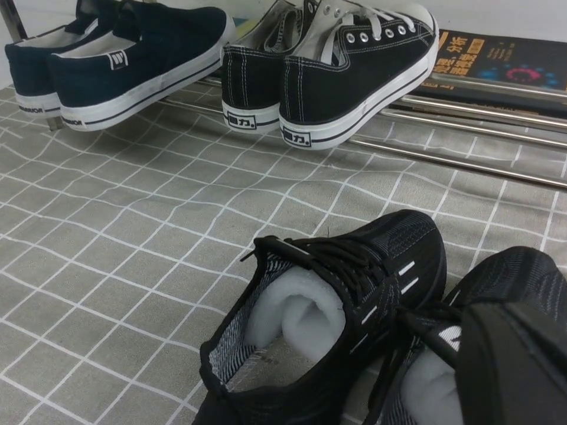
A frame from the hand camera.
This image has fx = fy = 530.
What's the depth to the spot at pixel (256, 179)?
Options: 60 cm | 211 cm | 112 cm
60 cm
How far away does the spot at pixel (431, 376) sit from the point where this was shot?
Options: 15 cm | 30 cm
30 cm
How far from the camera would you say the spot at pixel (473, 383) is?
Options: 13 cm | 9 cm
9 cm
